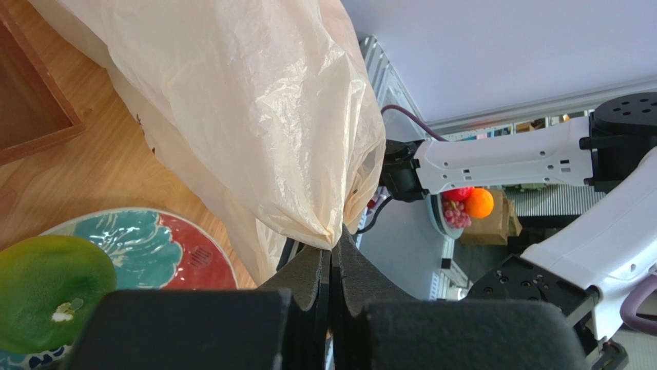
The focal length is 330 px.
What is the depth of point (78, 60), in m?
0.283
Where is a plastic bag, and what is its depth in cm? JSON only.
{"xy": [245, 96], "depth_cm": 12.3}
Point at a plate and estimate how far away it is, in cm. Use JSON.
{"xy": [165, 253], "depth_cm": 31.4}
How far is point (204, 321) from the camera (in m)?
0.032
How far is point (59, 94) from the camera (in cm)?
23.2
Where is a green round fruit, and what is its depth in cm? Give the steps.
Pixel: (58, 274)
Endpoints: (58, 235), (58, 347)
Apparent span = 347 - 235 = 112 px
True span ≈ 7.0 cm
Distance from the camera = focal length × true span / apparent span = 330 × 7.0 / 112 = 20.6 cm
